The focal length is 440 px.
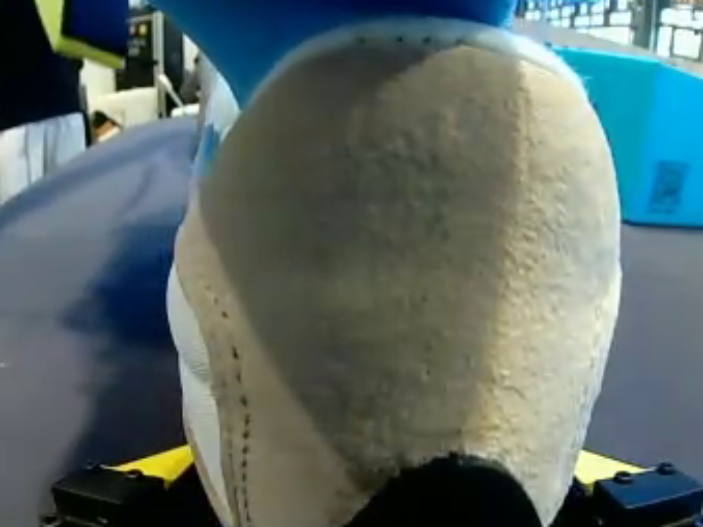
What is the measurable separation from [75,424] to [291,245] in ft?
0.469

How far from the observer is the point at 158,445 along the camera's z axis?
133 millimetres

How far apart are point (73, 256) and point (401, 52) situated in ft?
0.950

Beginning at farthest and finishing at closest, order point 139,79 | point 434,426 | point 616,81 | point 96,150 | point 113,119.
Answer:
point 139,79
point 113,119
point 96,150
point 616,81
point 434,426

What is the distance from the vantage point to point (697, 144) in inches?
11.00

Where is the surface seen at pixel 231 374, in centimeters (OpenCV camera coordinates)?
(-1.7, 1.6, 5.9)

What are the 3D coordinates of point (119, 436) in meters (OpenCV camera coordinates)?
(-0.086, 0.061, 0.134)

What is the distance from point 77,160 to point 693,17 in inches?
278.23

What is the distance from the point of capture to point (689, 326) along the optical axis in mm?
187

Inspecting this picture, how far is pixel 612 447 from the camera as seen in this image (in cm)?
12.6

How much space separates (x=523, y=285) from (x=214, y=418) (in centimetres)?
4.9

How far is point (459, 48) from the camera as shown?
0.054 metres

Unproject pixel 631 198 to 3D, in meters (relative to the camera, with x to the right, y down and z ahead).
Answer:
(0.233, -0.058, 0.310)

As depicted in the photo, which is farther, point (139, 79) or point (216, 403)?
point (139, 79)

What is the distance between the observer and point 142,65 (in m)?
4.237

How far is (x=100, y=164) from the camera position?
493 mm

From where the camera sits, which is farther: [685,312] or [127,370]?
[685,312]

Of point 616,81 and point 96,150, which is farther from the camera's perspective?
point 96,150

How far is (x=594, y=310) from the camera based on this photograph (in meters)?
0.058

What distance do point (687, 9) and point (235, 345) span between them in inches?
284.10

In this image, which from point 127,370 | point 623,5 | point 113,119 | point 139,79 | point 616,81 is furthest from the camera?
point 623,5

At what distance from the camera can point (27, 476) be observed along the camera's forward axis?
4.38 inches

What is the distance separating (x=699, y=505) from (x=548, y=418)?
4.6 centimetres
